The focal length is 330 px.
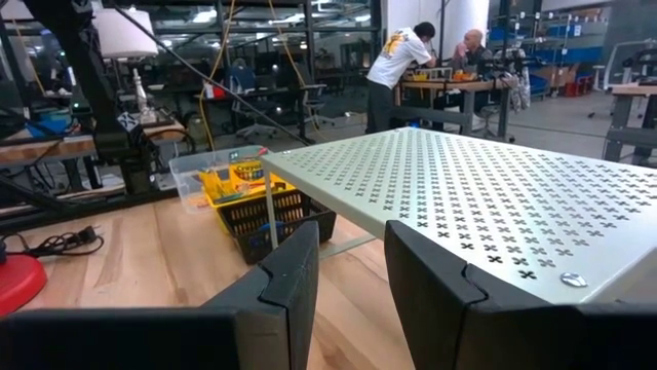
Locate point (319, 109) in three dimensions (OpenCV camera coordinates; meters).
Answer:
(-0.121, -1.087, 4.971)

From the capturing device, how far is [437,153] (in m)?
0.357

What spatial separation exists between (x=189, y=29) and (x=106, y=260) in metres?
4.318

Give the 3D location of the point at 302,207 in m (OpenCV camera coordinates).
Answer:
(-0.042, 0.040, 0.556)

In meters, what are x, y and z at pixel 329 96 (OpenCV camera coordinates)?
(0.016, -1.278, 4.942)

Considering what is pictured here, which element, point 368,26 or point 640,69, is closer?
point 640,69

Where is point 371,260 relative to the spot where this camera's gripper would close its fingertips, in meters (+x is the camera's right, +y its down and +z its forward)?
(0.047, 0.084, 0.336)

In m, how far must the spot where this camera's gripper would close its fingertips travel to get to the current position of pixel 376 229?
0.112

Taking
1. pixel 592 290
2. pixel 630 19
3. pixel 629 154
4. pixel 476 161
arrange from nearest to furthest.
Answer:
1. pixel 592 290
2. pixel 476 161
3. pixel 629 154
4. pixel 630 19

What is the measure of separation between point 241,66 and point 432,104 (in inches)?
94.46

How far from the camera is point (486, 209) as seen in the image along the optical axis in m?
0.223

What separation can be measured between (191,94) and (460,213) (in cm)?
449.9

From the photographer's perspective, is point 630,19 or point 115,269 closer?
point 115,269

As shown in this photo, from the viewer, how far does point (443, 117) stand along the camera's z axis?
324.4 cm

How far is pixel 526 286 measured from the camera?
0.481 feet

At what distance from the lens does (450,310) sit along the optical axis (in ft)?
0.212

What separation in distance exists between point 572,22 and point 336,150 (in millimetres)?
5467

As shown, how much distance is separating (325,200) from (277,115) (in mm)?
4497

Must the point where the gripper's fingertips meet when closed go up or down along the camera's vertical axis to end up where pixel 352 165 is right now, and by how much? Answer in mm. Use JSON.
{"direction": "up", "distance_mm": 35}

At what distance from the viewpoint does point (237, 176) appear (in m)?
0.561

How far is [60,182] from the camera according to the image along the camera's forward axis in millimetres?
2555

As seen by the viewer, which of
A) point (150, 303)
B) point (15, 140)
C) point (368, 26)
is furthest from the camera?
point (368, 26)

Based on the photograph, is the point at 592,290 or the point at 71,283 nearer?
the point at 592,290

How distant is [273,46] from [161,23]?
1.354 meters

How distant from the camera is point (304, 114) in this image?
15.850 feet

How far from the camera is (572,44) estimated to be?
4365 mm

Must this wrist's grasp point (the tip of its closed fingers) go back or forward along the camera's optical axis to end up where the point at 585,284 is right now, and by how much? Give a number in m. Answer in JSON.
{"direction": "forward", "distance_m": 0.035}
